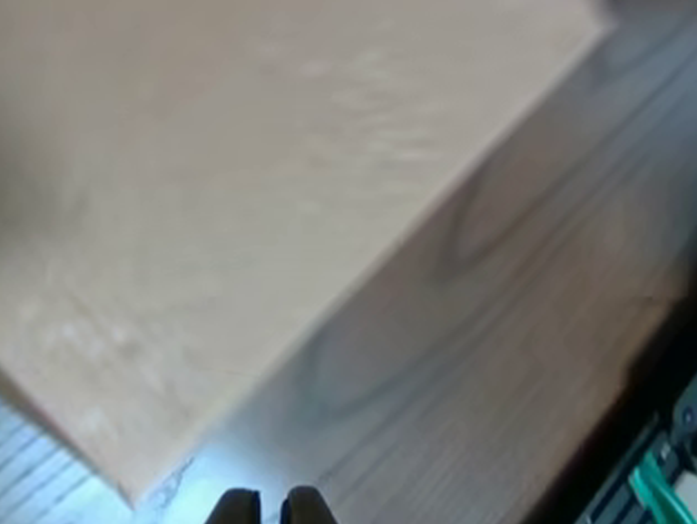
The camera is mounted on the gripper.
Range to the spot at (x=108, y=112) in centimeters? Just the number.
14.6
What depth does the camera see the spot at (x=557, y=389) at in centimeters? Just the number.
41.1
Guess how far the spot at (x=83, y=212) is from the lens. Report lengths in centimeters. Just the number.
14.5
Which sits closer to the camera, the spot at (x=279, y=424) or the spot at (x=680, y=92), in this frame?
spot at (x=279, y=424)
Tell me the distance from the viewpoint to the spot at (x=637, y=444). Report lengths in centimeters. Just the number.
42.6
